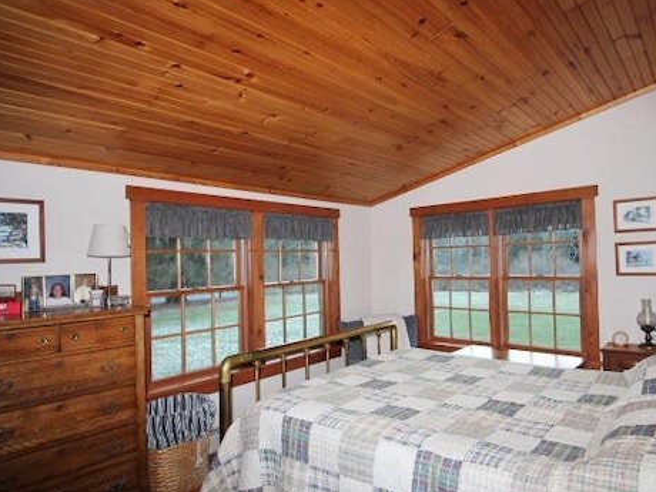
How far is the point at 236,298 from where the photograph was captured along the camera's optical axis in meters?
3.92

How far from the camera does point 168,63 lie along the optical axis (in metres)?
2.13

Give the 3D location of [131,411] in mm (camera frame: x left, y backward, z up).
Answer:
(1083, -2508, -927)

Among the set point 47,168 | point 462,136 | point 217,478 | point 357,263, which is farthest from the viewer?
point 357,263

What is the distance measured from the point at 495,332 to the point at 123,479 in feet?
10.8

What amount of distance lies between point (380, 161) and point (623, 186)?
6.70 ft

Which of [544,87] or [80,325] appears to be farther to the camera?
[544,87]

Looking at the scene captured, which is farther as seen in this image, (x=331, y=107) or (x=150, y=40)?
(x=331, y=107)

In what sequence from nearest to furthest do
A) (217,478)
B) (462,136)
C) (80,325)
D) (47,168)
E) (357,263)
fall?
(217,478), (80,325), (47,168), (462,136), (357,263)

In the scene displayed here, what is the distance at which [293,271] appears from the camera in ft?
14.5

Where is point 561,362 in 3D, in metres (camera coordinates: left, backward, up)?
(-2.04, -3.65, -1.02)

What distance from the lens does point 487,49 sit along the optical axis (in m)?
2.47

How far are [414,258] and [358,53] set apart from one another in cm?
282

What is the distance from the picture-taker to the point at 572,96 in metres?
3.29

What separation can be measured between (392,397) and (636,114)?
10.5ft

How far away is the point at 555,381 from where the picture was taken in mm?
2107

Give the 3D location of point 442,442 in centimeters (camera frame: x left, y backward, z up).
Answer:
(-39, -142, -66)

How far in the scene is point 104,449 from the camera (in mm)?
2395

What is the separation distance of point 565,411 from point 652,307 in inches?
91.1

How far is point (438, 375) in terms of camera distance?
2306 mm

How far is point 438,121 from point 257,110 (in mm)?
1391

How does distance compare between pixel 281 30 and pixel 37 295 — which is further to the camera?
pixel 37 295

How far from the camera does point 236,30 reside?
6.59 feet
